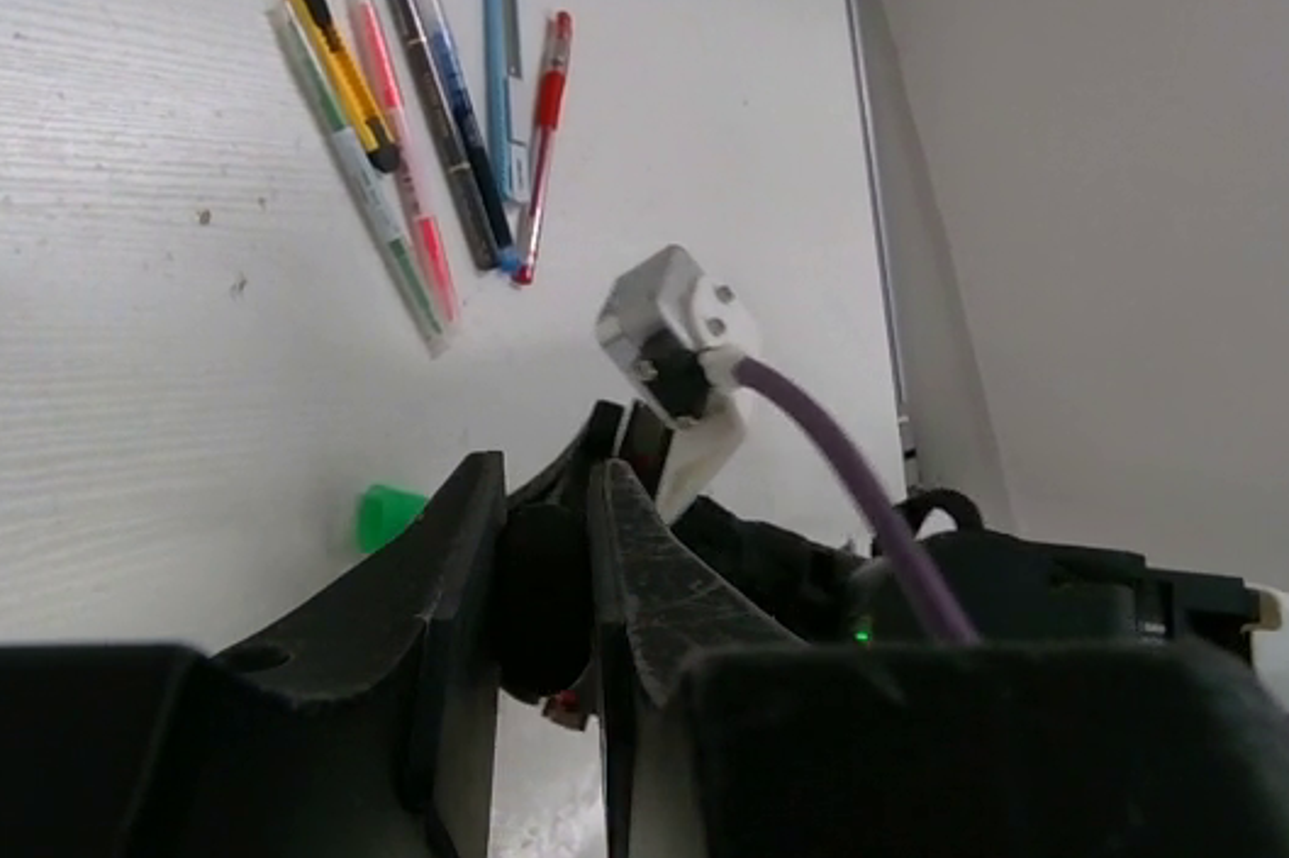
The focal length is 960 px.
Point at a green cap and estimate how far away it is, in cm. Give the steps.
Position in the image: (388, 505)
Endpoints: (357, 538), (405, 490)
Size in the image = √((405 - 357)² + (538 - 490)²) = 68 px
Real size ≈ 2.7 cm
Distance from the camera = focal length · real size / size in the image = 960 · 2.7 / 68 = 38.1 cm
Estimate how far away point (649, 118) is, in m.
0.551
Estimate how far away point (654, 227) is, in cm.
54.2
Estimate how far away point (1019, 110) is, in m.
0.776
